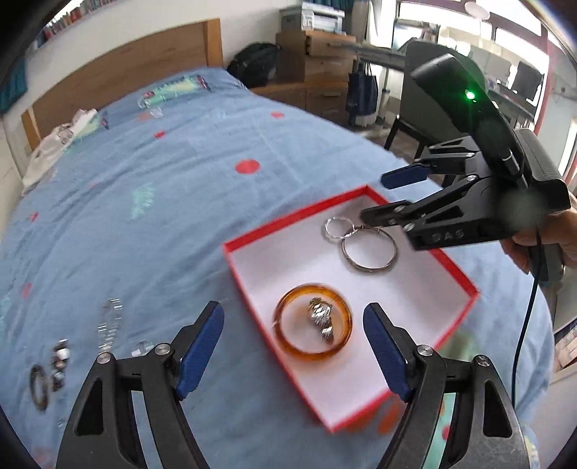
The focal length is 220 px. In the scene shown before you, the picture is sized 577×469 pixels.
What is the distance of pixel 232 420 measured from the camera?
14.0 centimetres

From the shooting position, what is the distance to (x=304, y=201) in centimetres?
30.5

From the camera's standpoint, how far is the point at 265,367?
173 mm

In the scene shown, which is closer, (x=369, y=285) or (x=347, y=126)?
(x=369, y=285)

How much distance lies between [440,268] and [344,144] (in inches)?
13.10

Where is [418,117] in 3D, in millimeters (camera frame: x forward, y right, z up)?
(736, 551, 560)

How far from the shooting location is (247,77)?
3.566ft

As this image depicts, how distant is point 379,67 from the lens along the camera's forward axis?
46.15 inches

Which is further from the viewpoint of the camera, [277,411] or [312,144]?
[312,144]

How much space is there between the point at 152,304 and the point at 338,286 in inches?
8.16

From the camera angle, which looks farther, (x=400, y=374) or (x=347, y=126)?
(x=347, y=126)

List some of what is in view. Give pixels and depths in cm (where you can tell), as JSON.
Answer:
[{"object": "thin metal bangle", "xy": [369, 248]}, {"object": "twisted silver ring", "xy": [337, 228]}, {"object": "chain", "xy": [108, 324]}, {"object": "silver watch", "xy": [322, 318], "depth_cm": 20.2}, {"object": "dark bracelet", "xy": [39, 386]}, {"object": "red box", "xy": [458, 274], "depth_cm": 19.4}]

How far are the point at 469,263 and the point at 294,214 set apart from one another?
25.1cm

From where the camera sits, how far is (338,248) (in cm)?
26.2

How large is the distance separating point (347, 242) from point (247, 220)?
0.429 feet

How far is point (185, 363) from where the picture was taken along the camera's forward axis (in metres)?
0.063

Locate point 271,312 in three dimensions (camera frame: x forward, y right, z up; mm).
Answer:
(213, -21, -66)

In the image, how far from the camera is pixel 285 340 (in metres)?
0.192
